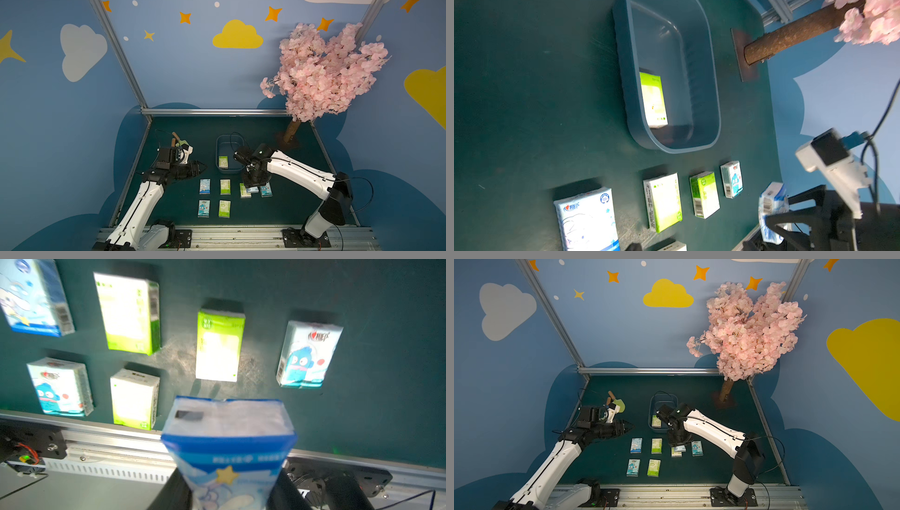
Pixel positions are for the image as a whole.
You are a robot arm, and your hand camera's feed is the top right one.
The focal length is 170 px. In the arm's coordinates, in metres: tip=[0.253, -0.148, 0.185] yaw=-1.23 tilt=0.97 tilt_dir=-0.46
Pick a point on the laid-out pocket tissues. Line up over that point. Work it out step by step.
Laid-out pocket tissues: pixel (586, 227)
Where the gripper would land: (598, 207)
Error right in the image ≈ -0.011 m
Error up in the image ≈ -0.018 m
Image right, in the arm's axes = (cos(yaw), sin(yaw)) = (cos(-1.23), sin(-1.23)) = (0.334, -0.942)
Image up, in the arm's axes = (-sin(yaw), cos(yaw)) = (0.942, 0.334)
Move = error right × image right + error up × image up = -0.011 × (0.334, -0.942) + (-0.018) × (0.942, 0.334) = (-0.021, 0.004) m
Target = tip + move = (0.253, -0.148) + (-0.021, 0.004) = (0.232, -0.144) m
Distance to move = √((-0.021)² + 0.004²) = 0.021 m
Lined up before moving (within 0.02 m)? 0.021 ≥ 0.02, so no
